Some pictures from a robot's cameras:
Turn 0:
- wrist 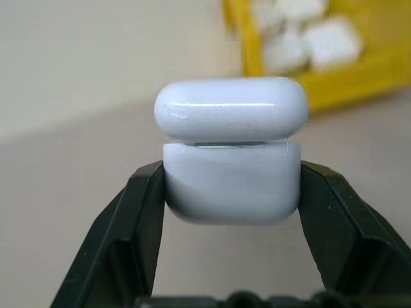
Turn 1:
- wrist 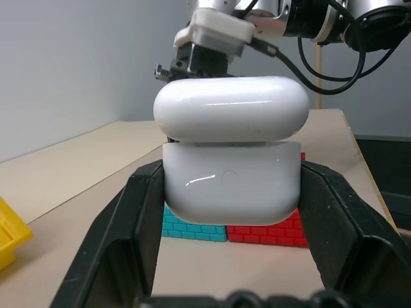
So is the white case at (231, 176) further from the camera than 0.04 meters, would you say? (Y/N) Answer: Y
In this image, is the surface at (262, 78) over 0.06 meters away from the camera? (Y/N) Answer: Y
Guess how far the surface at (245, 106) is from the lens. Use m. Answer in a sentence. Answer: The distance from the camera to the surface at (245, 106) is 0.076 meters.
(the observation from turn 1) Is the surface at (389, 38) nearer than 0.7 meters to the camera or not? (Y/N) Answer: Y
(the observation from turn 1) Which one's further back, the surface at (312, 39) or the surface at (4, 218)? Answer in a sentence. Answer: Between the surface at (312, 39) and the surface at (4, 218), the one lying at greater depth is the surface at (312, 39).
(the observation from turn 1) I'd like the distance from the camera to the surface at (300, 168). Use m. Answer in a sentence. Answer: The picture puts the surface at (300, 168) at a depth of 0.088 meters.
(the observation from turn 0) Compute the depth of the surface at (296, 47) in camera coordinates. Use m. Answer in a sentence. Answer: The depth of the surface at (296, 47) is 0.216 meters.
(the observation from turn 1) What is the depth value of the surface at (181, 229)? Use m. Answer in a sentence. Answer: In camera coordinates, the surface at (181, 229) has a depth of 0.233 meters.
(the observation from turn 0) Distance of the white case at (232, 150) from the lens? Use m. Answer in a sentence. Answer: From the lens, the white case at (232, 150) is about 0.082 meters away.
